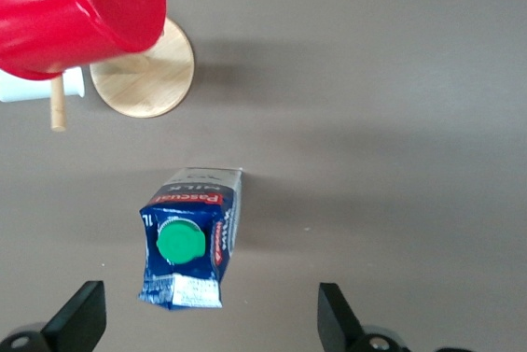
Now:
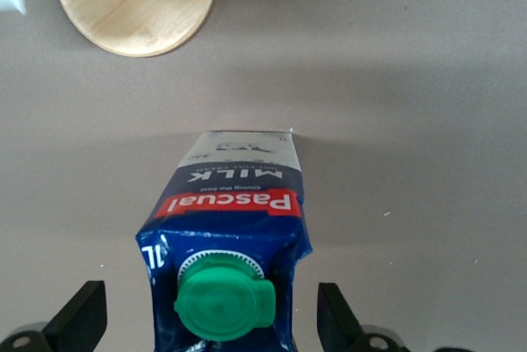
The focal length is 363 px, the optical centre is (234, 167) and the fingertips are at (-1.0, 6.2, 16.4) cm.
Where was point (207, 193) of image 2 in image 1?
[176, 194]
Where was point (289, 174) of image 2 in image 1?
[224, 189]
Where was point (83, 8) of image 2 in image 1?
[107, 86]
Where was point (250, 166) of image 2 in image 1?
[203, 184]
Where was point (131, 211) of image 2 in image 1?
[129, 222]
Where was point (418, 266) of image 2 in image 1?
[331, 268]
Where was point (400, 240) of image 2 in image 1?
[317, 248]
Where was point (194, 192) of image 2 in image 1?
[170, 194]
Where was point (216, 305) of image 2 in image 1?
[176, 243]
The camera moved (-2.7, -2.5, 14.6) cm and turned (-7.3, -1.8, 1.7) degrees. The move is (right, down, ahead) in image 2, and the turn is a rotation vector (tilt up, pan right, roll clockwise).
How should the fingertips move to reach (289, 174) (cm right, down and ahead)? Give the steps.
Same point in image 1: (224, 189)
Lens distortion: small
Corrected for the turn = (224, 189) rotated by (7.3, 1.8, -1.7) degrees = (235, 143)
Shift in x = 235 - 289 = -54 px
Pixels from centre = 235 - 234 = 1 px
Depth = (focal length × move right - pixels from centre × move ahead) / shift = (363 × (-2.7) - 1 × 14.6) / (-54) = (-980.1 - 14.6) / (-54) = -994.7 / (-54) = 18.4 cm
Right of the camera = (x - centre x) × depth / focal length = (289 - 234) × 18.4 / 363 = 2.8 cm
Down from the camera = (y - centre y) × depth / focal length = (174 - 167) × 18.4 / 363 = 0.4 cm
Offset = (right, down, depth) - fingertips = (2.8, 0.4, 18.4) - (-1.0, 6.2, 16.4) = (3.8, -5.8, 2.0) cm
Between the fingers? no
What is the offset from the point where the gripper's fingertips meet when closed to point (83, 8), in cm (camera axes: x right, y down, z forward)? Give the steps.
Same point in image 1: (107, 86)
Lens distortion: small
Corrected for the turn = (107, 86) rotated by (7.3, 1.8, -1.7) degrees = (112, 41)
Shift in y = 41 - 8 = 33 px
Pixels from centre = 41 - 167 = -126 px
Depth = (focal length × move down - pixels from centre × move ahead) / shift = (363 × (-2.5) - (-126) × 14.6) / 33 = (-907.5 - (-1839.6)) / 33 = 932.1 / 33 = 28.2 cm
Right of the camera ≈ -11.9 cm
Down from the camera ≈ -12.4 cm
Offset = (right, down, depth) - fingertips = (-11.9, -12.4, 28.2) - (-1.0, 6.2, 16.4) = (-10.9, -18.6, 11.8) cm
Between the fingers? no
